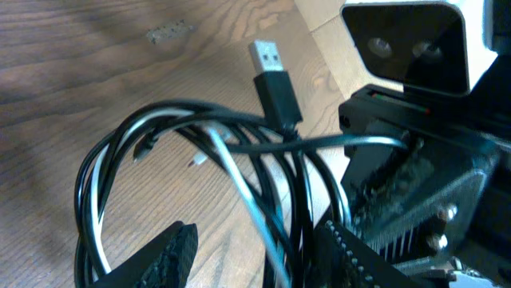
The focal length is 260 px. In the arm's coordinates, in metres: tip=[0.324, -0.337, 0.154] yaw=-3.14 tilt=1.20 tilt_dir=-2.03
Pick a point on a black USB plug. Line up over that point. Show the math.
Black USB plug: pixel (274, 86)
Going straight down, the gripper lands at: (89, 263)
Offset right in the image ≈ -0.018 m, after correcting for the viewing angle (in raw pixels, the point is right of the landing spot)
Offset up in the image ≈ 0.046 m
Image right, in the arm's axes = (cos(yaw), sin(yaw)) = (cos(-3.14), sin(-3.14)) = (-1.000, -0.002)
Image up, in the arm's axes = (-sin(yaw), cos(yaw)) = (0.002, -1.000)
Move = offset right × image right + offset up × image up = -0.018 × (-1.000, -0.002) + 0.046 × (0.002, -1.000) = (0.018, -0.046) m
Target = tip + move = (0.324, -0.337) + (0.018, -0.046) = (0.342, -0.383) m
Distance to move = √(0.018² + (-0.046)²) = 0.049 m
Lined up already (within 0.02 m)? 0.049 ≥ 0.02, so no
